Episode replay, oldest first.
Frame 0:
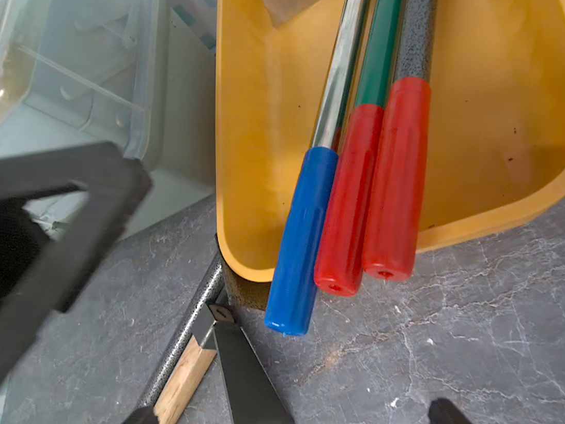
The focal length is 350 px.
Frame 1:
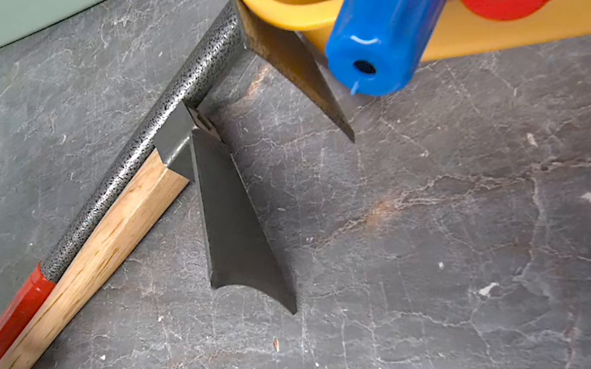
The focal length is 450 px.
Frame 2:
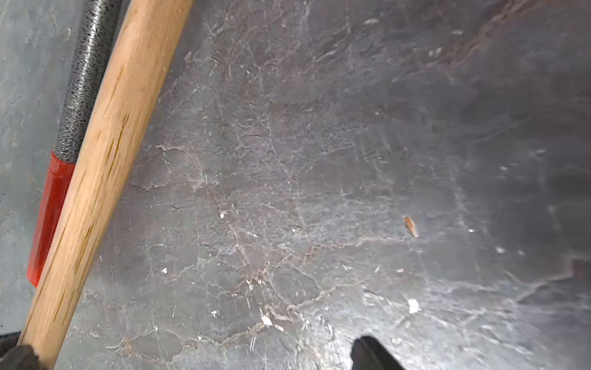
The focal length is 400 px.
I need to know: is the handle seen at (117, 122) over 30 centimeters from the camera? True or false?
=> False
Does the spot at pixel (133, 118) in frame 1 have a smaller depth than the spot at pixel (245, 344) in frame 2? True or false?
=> False
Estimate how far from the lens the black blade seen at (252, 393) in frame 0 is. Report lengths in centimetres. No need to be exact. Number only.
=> 27
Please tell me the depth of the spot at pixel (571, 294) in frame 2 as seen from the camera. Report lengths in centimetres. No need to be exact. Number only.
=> 13
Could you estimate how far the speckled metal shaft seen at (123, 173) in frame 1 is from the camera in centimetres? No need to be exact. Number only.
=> 29
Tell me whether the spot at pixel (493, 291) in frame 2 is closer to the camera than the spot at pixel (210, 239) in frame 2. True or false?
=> True
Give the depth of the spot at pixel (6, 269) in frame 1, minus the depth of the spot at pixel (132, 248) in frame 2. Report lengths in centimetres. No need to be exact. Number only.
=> 13
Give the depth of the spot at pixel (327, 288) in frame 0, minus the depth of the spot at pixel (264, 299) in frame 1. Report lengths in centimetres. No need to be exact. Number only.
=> -5
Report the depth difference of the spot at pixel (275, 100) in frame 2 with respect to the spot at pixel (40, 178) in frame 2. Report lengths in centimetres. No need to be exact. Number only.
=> -14
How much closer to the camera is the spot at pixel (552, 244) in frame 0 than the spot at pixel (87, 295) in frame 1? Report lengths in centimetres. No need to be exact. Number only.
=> 8
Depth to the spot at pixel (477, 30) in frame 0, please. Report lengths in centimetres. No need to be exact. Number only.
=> 27
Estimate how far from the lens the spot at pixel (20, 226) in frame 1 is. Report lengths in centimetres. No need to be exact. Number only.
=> 38
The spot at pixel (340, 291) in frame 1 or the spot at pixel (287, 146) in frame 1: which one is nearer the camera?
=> spot at pixel (340, 291) in frame 1
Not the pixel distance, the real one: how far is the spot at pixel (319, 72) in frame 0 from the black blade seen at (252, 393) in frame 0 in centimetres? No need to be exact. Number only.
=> 29
